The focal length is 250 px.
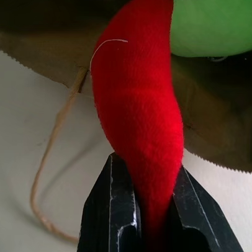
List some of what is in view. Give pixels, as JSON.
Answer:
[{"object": "tabletop", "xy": [52, 155]}]

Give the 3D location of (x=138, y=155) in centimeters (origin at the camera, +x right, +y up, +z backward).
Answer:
(0.3, -0.8, -6.6)

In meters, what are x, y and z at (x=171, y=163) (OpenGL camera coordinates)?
(0.012, -0.010, -0.065)

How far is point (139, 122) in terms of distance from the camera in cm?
7.0

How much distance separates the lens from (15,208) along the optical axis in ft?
0.453

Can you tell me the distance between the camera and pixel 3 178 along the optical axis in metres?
0.142

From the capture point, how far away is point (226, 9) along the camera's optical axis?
0.152 m

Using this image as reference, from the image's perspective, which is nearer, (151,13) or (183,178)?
(183,178)

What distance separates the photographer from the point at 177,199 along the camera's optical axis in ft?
0.203

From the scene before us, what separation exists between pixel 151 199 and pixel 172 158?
1.2 centimetres

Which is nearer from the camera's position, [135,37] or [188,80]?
[135,37]

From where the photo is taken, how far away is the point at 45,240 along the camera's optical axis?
136 mm

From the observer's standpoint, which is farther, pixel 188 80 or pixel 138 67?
pixel 188 80

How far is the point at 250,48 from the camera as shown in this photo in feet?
0.560

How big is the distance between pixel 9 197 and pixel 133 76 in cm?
10.8

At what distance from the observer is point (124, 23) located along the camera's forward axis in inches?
3.80

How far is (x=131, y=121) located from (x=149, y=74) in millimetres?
21

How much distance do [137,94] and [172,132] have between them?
0.054 feet
